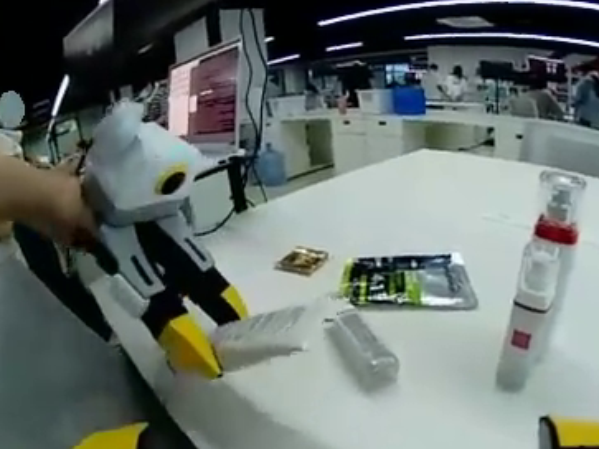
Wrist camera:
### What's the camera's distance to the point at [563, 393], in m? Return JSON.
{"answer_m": 0.199}

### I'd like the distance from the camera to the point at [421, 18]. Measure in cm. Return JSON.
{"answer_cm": 474.4}

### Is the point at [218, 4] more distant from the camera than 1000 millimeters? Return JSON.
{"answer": false}

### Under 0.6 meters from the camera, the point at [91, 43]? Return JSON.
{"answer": false}

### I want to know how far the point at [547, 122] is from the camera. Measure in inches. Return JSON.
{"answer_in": 40.2}

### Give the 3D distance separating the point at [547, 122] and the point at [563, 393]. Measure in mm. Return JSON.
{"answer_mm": 1204}

